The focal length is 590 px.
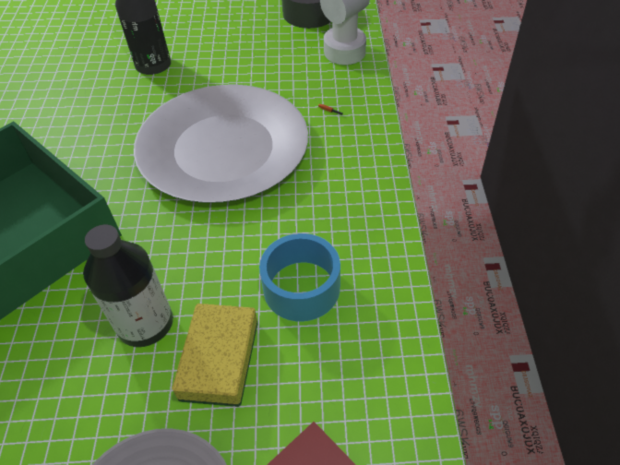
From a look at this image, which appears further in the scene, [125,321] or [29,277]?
[29,277]

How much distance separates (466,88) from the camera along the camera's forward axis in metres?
1.98

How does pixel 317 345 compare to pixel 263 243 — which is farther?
pixel 263 243

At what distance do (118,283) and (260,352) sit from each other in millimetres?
172

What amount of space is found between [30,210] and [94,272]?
0.920 feet

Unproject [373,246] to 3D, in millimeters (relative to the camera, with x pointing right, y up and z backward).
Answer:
(80, -18, -743)

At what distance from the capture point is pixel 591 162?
3.316 feet

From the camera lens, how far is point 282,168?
81.5cm

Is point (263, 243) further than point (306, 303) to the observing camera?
Yes

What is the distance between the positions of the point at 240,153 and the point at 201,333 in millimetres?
308

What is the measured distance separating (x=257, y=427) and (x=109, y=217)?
0.32 metres

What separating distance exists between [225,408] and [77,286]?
0.810 ft

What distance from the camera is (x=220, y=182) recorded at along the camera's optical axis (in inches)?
32.23

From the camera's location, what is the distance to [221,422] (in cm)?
61.1

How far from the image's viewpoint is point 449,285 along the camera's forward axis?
1.48 meters

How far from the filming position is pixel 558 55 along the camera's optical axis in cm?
112.8

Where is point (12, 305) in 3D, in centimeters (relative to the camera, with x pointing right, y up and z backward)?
(-34.2, -8.4, -70.2)

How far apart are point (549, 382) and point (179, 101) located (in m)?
0.96

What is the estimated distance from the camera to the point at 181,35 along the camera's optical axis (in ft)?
3.46

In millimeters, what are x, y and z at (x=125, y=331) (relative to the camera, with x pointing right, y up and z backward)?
(-197, -106, -643)

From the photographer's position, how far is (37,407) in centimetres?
63.1
